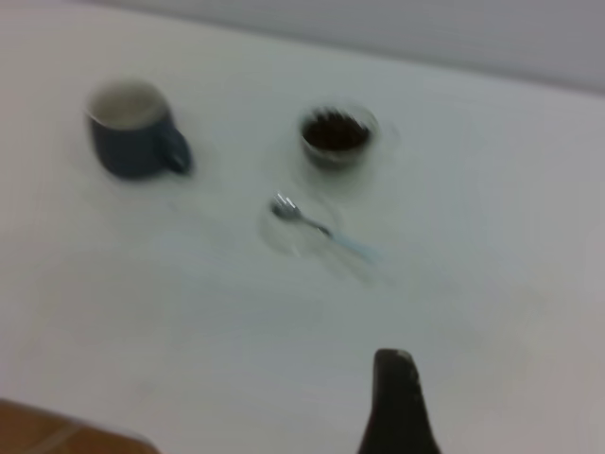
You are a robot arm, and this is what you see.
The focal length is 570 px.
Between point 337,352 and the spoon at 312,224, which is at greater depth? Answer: the spoon at 312,224
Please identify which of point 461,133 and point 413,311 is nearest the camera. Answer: point 413,311
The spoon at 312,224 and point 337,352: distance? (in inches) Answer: ~5.7in
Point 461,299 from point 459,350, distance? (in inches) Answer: ~2.1in
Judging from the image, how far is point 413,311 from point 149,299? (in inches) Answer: ~9.9in
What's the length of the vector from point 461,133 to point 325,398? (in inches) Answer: ~14.4in
